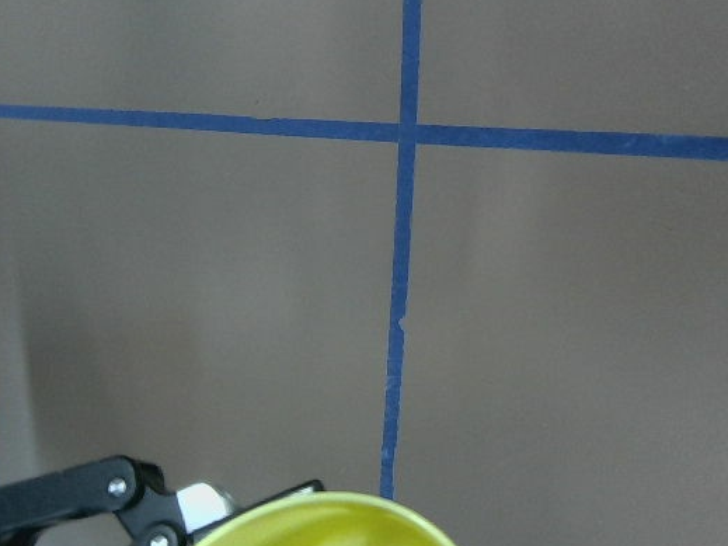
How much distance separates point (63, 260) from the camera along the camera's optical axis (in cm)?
49.0

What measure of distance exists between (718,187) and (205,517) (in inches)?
9.62

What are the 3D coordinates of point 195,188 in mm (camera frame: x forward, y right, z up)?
(414, -108, 54)

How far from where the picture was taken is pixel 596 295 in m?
0.307

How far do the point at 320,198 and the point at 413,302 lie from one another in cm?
8.0

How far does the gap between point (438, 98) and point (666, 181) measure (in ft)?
0.379

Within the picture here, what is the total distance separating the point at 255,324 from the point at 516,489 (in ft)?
0.600

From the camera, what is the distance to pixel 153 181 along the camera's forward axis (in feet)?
1.413

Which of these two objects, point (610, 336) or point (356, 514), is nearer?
point (356, 514)

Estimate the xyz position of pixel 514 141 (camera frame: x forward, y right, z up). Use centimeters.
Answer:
(31.2, 7.3, 6.4)

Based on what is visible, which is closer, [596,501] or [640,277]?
[640,277]

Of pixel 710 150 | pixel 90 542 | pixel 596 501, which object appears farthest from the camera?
pixel 90 542

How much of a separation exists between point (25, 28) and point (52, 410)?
29.6 cm

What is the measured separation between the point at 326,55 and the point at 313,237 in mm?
102

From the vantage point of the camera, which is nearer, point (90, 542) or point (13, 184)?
point (13, 184)

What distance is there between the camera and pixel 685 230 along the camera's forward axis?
11.17 inches

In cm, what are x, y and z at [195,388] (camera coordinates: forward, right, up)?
(44.8, -11.6, -7.9)

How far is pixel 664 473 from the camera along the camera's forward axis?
308mm

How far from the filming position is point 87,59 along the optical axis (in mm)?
439

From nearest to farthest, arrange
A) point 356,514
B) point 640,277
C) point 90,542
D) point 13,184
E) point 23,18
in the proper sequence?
1. point 356,514
2. point 640,277
3. point 23,18
4. point 13,184
5. point 90,542

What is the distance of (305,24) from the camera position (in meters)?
0.354

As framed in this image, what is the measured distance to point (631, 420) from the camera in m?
0.311

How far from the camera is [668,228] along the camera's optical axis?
28.7 cm
